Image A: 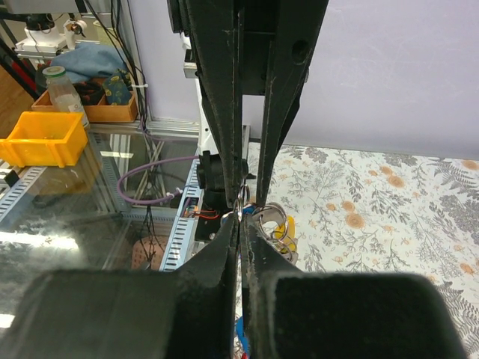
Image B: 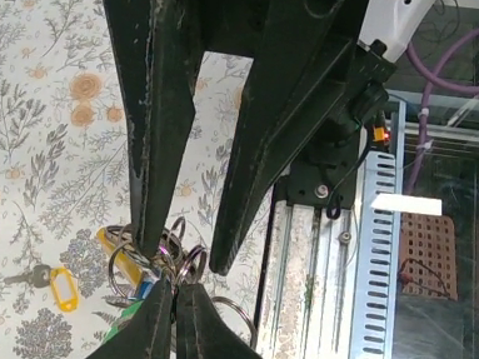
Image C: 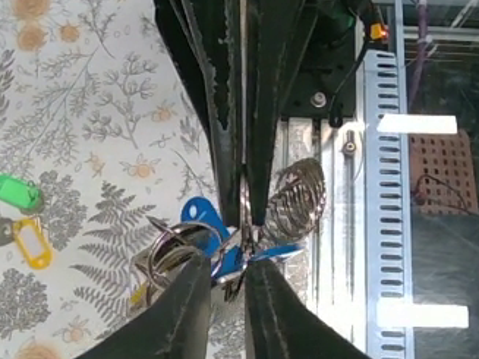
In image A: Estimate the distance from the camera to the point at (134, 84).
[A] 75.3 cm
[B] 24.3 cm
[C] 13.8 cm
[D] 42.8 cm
[A] 75.3 cm
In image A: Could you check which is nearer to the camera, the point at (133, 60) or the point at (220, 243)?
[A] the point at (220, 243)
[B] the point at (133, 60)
[A] the point at (220, 243)
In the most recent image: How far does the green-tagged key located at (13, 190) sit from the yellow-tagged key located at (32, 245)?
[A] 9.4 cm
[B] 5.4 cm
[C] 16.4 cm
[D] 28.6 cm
[B] 5.4 cm
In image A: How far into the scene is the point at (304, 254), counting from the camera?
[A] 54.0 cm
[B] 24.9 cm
[A] 54.0 cm
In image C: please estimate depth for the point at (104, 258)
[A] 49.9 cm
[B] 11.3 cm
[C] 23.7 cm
[A] 49.9 cm
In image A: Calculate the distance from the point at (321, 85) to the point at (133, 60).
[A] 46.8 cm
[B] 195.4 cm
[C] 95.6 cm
[A] 46.8 cm
